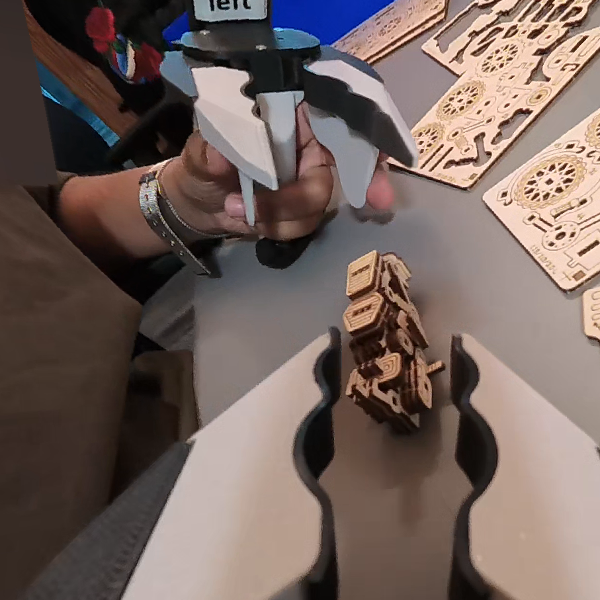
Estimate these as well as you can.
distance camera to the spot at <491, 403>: 9.7 cm
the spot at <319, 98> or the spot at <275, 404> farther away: the spot at <319, 98>
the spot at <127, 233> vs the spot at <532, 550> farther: the spot at <127, 233>
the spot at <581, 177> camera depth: 23.1 cm
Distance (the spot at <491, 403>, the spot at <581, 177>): 17.8 cm
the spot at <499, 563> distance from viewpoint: 6.3 cm
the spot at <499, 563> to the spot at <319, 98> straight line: 25.6 cm
